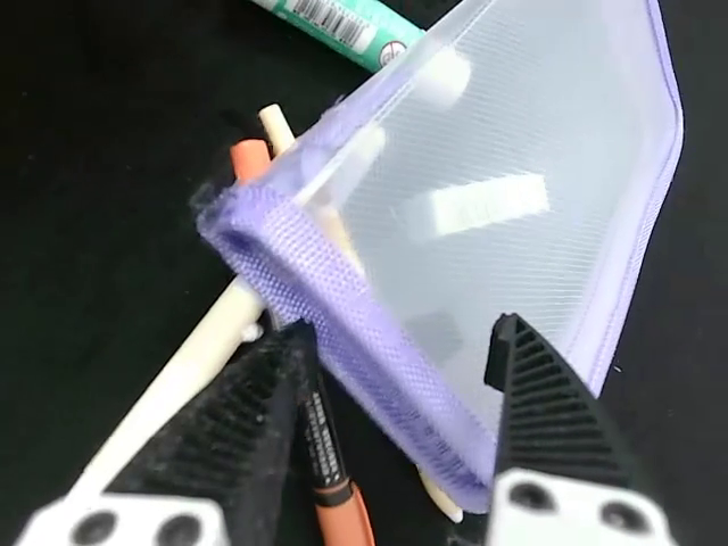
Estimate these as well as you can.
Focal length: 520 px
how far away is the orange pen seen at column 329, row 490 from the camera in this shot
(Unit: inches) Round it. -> 6
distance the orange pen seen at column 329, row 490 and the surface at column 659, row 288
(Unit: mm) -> 202
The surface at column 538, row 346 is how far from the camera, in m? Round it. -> 0.11
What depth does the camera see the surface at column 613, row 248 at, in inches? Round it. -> 9
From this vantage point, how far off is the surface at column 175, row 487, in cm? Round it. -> 8
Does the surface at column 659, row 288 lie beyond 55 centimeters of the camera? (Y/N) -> N
